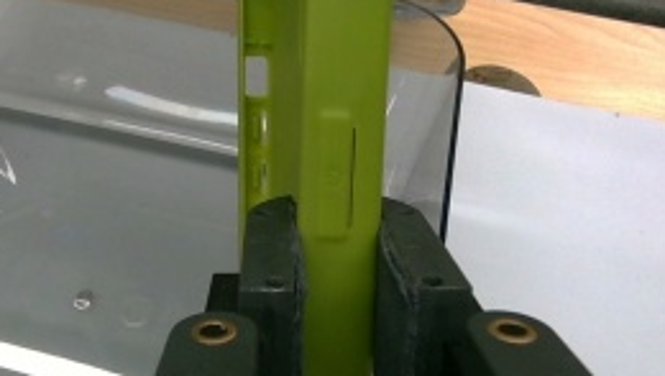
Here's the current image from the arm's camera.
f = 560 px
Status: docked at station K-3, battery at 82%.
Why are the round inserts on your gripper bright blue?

They aren't blue; the round inserts on my gripper are brass-coloured.

Estimate the distance between the camera and the point located at (320, 121). (Unit: centimetres) Say it as you would aloud.

Seven centimetres.

closer one? the point at (369, 359) / the point at (226, 170)

The point at (369, 359).

So how far away from us is the point at (453, 244) in this picture, in centimetres? Say it as you would aloud.

Twenty-four centimetres.

Tell me the distance from the viewpoint to the point at (42, 29). (Unit: centimetres) Say it as you would aloud.

Twenty-nine centimetres.

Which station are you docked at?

I'm docked at station K-3.

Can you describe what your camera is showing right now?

My two dark gripper fingers are on either side of a lime-green plastic part that has slots along one side. Behind it is a clear, see-through container with a dark rim, and a white surface and some light wood are also in view.

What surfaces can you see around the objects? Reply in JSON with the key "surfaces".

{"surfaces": ["white surface", "light wood"]}

